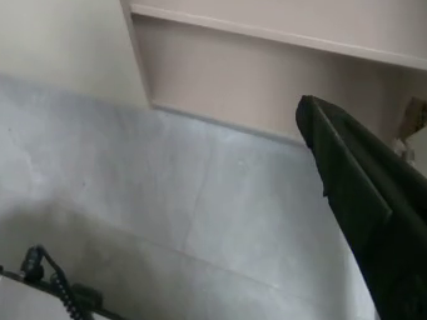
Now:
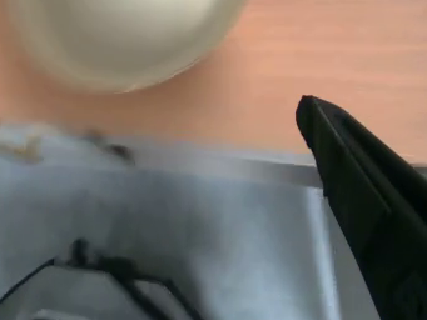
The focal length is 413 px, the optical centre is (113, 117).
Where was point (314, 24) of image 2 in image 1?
out of view
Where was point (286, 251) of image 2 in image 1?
[307, 244]
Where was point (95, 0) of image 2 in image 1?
out of view
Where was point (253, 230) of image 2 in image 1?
[271, 212]
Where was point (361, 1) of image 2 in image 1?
out of view
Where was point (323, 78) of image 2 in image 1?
out of view
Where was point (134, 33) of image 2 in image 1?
out of view
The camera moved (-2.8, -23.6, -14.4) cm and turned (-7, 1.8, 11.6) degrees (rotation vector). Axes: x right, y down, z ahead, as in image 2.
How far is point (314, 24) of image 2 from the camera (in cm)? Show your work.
In image 1: out of view, so can't triangulate
Depth by eye ≈ 27.1 cm
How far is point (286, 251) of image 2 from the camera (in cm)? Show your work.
In image 1: (307, 244)
Lens distortion: small
With the camera's turn undone = (307, 244) rotated by (7, -1.8, -11.6) degrees = (303, 151)
Parallax in y = 151 − 251 = -100 px
Pixels from centre = 151 − 117 = 34 px
Depth = (focal length × move down − pixels from centre × move ahead) / parallax = (413 × (-23.6) − 34 × (-14.4)) / (-100) = (-9746.8 − (-489.6)) / (-100) = -9257.2 / (-100) = 92.6 cm
